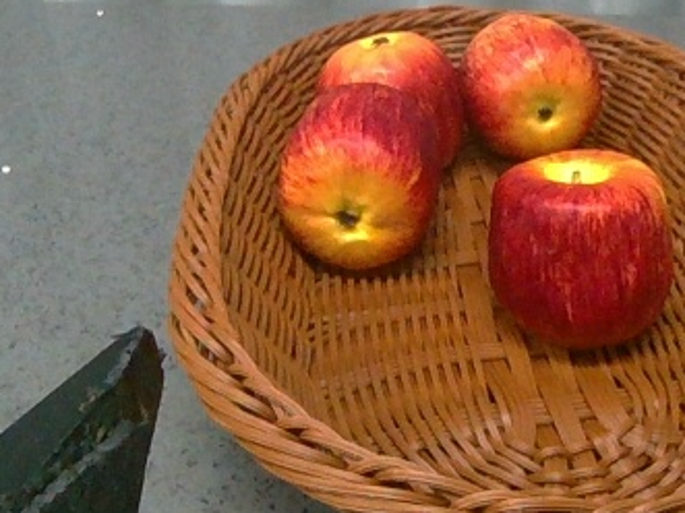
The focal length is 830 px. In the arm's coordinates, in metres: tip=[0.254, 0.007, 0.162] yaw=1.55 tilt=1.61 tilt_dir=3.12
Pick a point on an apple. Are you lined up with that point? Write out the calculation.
Apple: at (578, 218)
Where the gripper would land if lowered vertically: below the image
Error right in the image ≈ 0.044 m
Error up in the image ≈ 0.150 m
Image right, in the arm's axes = (cos(yaw), sin(yaw)) = (cos(1.55), sin(1.55)) = (0.021, 1.000)
Image up, in the arm's axes = (-sin(yaw), cos(yaw)) = (-1.000, 0.021)
Move = error right × image right + error up × image up = 0.044 × (0.021, 1.000) + 0.150 × (-1.000, 0.021) = (-0.149, 0.047) m
Goal = tip + move = (0.254, 0.007) + (-0.149, 0.047) = (0.105, 0.054) m
Distance to move = √((-0.149)² + 0.047²) = 0.156 m
Lined up (within 0.02 m)? 0.156 ≥ 0.02, so no
